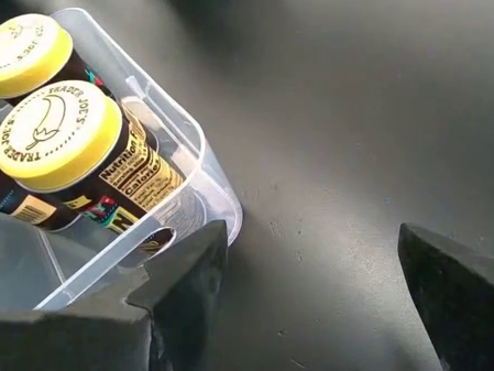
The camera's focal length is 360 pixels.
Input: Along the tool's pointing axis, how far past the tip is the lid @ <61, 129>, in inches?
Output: Approximately 1.6 inches.
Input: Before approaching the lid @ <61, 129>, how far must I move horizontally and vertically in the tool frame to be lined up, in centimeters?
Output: It's 9.8 centimeters left and 2.4 centimeters up.
